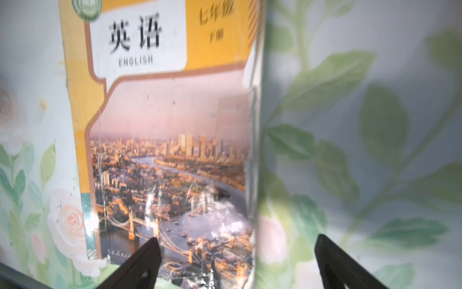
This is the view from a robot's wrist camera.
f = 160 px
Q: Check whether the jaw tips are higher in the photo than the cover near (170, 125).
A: No.
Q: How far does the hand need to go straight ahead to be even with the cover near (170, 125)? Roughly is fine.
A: 0.07 metres.
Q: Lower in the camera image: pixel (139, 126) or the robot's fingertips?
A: The robot's fingertips.
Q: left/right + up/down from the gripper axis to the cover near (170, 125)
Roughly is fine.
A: Left: 0.05 metres / up: 0.04 metres.
